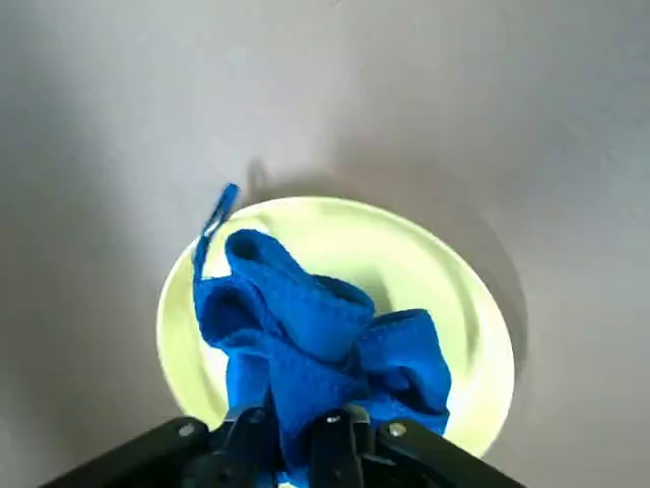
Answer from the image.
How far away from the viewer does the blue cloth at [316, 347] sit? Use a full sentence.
Looking through the camera, the blue cloth at [316, 347] is about 11.6 centimetres away.
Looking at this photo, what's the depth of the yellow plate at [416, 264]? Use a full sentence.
The distance from the camera to the yellow plate at [416, 264] is 19.1 centimetres.
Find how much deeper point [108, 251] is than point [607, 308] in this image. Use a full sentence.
Point [108, 251] sits deeper in the scene than point [607, 308], by 4.3 centimetres.
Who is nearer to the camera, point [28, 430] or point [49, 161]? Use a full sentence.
Of point [28, 430] and point [49, 161], the lower depth value goes to point [49, 161].
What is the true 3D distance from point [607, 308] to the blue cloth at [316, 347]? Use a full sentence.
Measured in 3D, the distance from point [607, 308] to the blue cloth at [316, 347] is 15.4 centimetres.
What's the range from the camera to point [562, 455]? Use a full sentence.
The distance from the camera to point [562, 455] is 22.1 centimetres.
